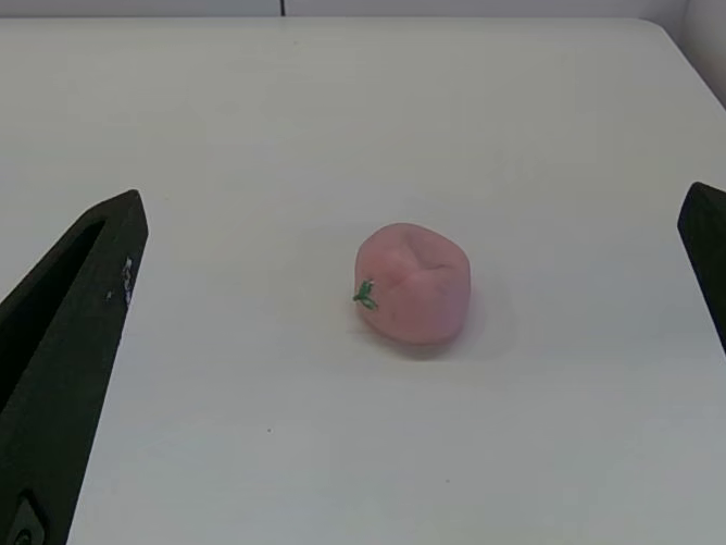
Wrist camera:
**Question:** Straight-line distance, the spot at pixel (383, 304) to the spot at pixel (355, 294) in centimeters? Answer in a sentence.
**Answer:** The spot at pixel (355, 294) lies at a distance from the spot at pixel (383, 304) of about 1.8 centimetres.

**Question:** Please report the distance between the lens and the spot at pixel (646, 124). (in centimeters) Answer in a sentence.
**Answer:** The distance from the camera to the spot at pixel (646, 124) is 49.5 centimetres.

**Question:** How long would a straight line from the spot at pixel (280, 540) to the spot at pixel (714, 385) be in centimeters? Reply in plain English.
**Answer:** Straight-line distance, the spot at pixel (280, 540) to the spot at pixel (714, 385): 20.2 centimetres.

**Question:** What's the z-distance of the spot at pixel (193, 446) from the camera in centimeters? Answer in a sentence.
**Answer:** In this image, the depth of the spot at pixel (193, 446) is roughly 29.5 centimetres.

**Question:** how much further is the spot at pixel (714, 385) than the spot at pixel (280, 540) from the cam
(in centimeters) Answer in a sentence.
**Answer:** The offset in depth of the spot at pixel (714, 385) relative to the spot at pixel (280, 540) is 5.5 centimetres.

**Question:** Guess how far the spot at pixel (355, 294) is from the lens. (in centimeters) Answer in a sentence.
**Answer:** From where the picture was taken, the spot at pixel (355, 294) is about 33.0 centimetres away.

